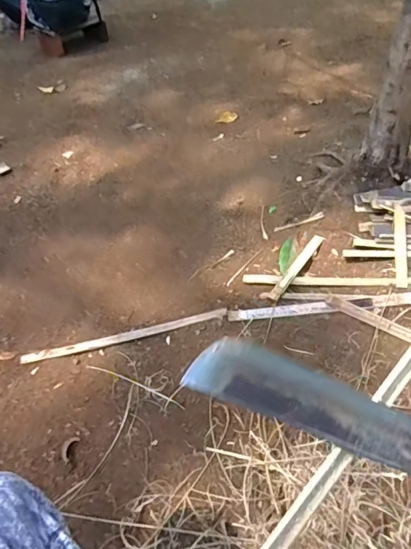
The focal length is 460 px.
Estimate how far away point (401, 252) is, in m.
1.123
